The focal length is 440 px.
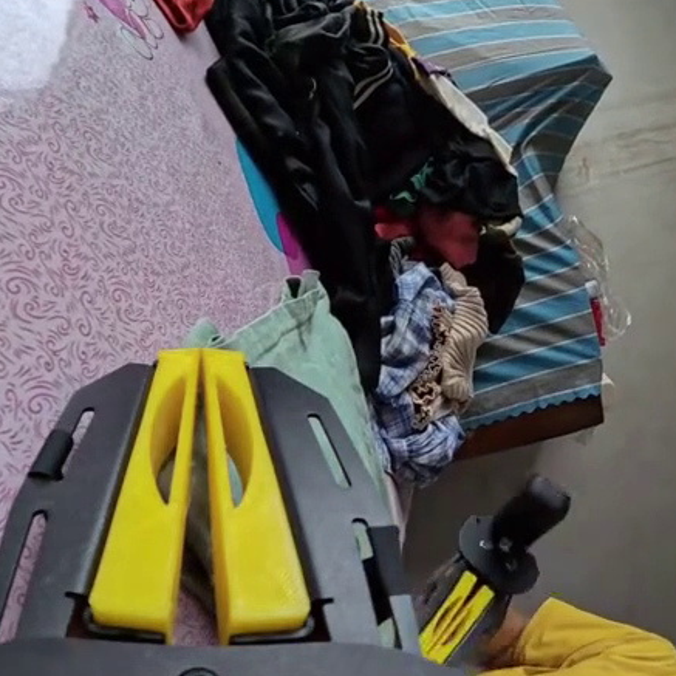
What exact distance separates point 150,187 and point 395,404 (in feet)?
2.158

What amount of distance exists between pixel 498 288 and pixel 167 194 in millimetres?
1238

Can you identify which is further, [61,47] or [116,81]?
[116,81]

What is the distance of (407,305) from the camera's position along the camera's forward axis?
2.762 ft

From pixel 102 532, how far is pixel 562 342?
1.678 m

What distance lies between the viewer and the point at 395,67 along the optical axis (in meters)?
0.958

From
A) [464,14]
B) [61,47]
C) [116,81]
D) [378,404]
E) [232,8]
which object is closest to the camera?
[61,47]

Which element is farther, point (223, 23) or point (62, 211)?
point (223, 23)

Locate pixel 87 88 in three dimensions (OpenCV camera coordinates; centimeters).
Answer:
(-13.9, -15.7, 21.0)

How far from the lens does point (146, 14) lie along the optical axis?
0.332 metres

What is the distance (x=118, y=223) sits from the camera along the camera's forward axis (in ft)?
0.694

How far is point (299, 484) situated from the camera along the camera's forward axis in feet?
0.275

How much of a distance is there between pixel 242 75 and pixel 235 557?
1.906 ft

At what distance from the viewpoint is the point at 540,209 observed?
151.2 cm

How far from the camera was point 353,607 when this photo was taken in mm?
65

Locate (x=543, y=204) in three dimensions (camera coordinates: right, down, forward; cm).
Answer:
(76.3, -46.3, 151.1)

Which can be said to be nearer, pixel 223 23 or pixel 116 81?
pixel 116 81

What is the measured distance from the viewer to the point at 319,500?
0.082m

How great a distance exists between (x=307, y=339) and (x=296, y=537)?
1.174 ft

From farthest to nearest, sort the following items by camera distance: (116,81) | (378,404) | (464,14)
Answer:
1. (464,14)
2. (378,404)
3. (116,81)

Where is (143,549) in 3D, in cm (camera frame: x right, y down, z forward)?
(-3.1, 3.6, 6.3)

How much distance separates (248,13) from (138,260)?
20.34 inches

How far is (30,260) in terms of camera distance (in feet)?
0.469
